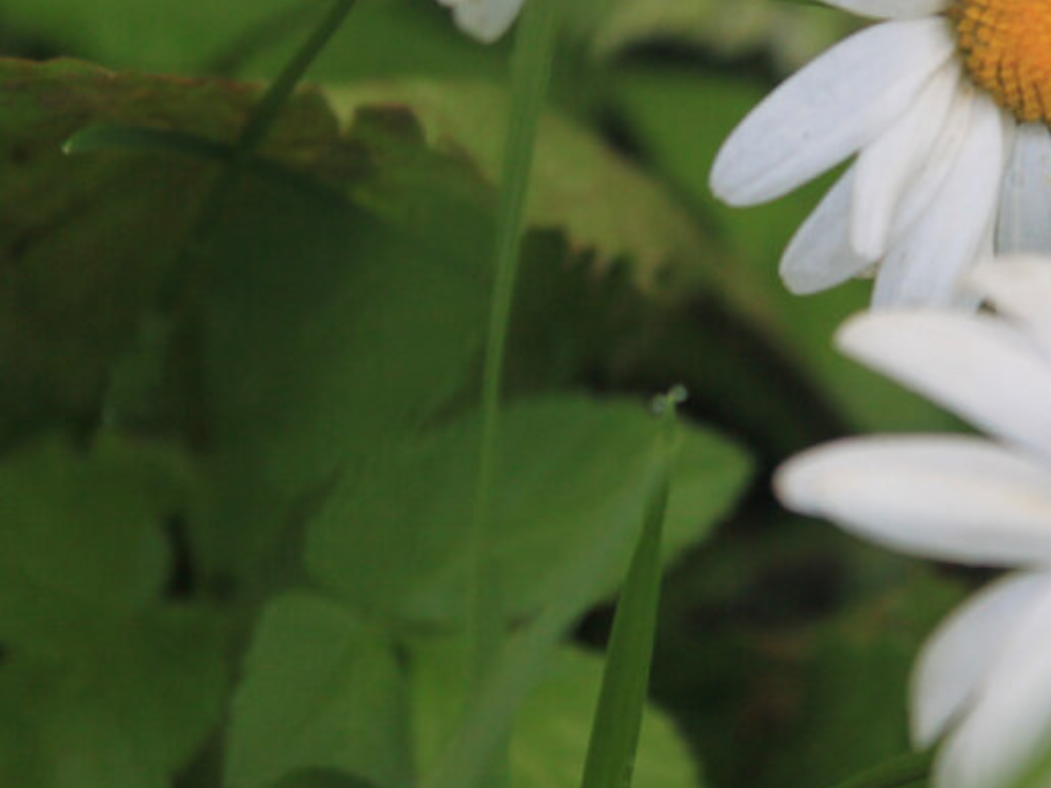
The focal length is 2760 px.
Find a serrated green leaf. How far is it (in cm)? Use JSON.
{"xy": [527, 505], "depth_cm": 17.7}
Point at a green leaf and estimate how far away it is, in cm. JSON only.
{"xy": [74, 676], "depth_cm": 17.7}
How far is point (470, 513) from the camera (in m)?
0.175
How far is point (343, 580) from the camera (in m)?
0.173
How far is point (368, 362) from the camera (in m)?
0.188
